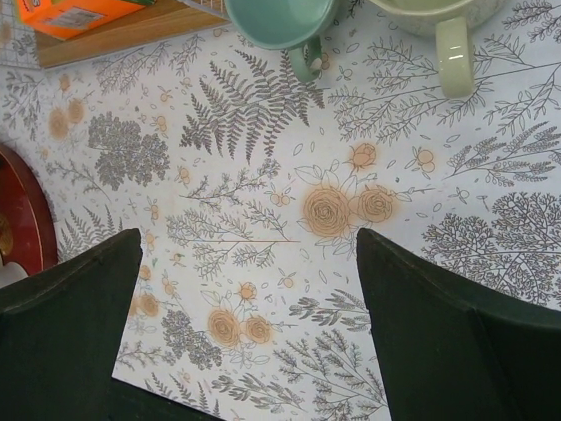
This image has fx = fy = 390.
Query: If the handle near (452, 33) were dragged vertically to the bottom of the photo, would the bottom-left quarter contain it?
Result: No.
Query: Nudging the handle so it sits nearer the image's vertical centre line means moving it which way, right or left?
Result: Left.
